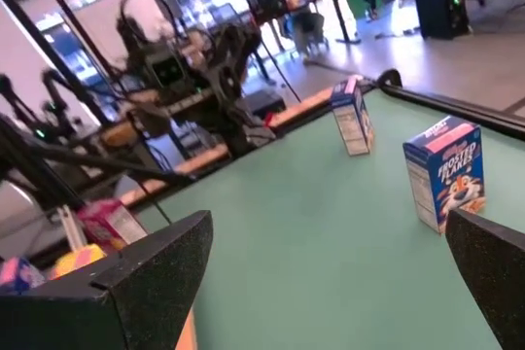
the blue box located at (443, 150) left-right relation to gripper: Right
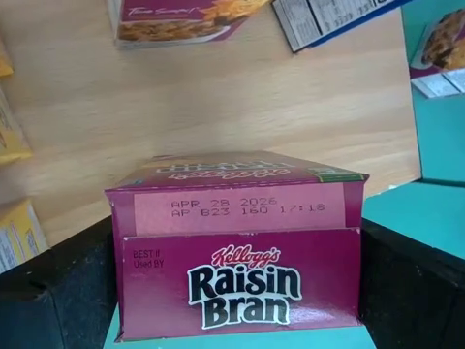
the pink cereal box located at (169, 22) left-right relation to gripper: Left
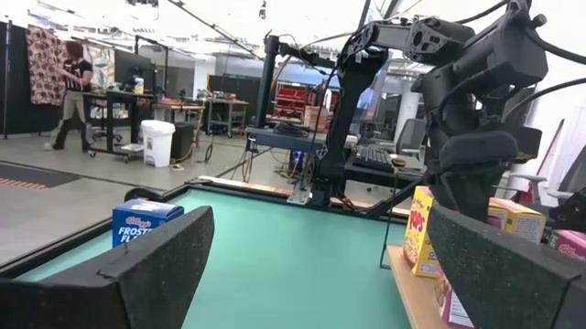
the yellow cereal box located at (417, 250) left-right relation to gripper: Right
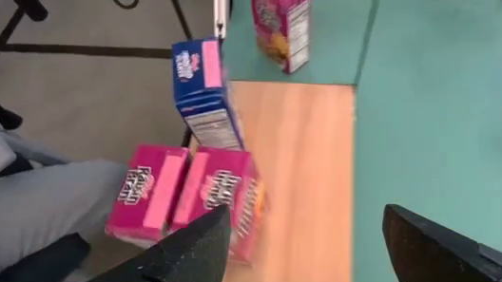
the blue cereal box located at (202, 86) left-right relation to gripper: Left
